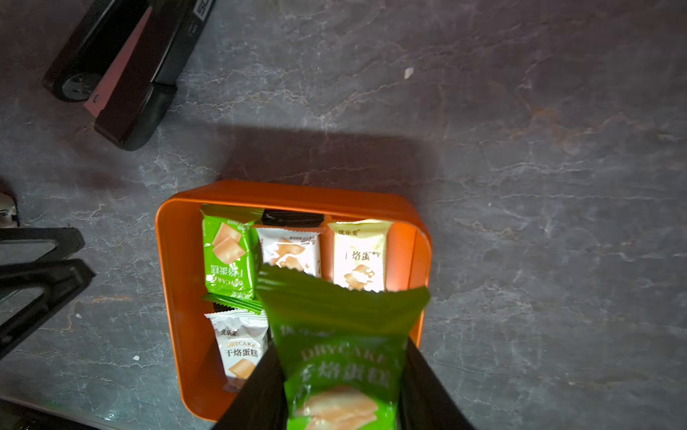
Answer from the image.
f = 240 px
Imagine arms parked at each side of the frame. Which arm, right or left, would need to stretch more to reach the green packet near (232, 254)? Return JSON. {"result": "right"}
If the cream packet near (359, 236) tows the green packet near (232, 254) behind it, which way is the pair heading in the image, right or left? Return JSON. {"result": "right"}
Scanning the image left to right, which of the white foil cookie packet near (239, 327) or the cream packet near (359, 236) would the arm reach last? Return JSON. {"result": "the cream packet"}
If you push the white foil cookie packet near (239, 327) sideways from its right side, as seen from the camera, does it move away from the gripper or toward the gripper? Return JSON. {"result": "away from the gripper"}
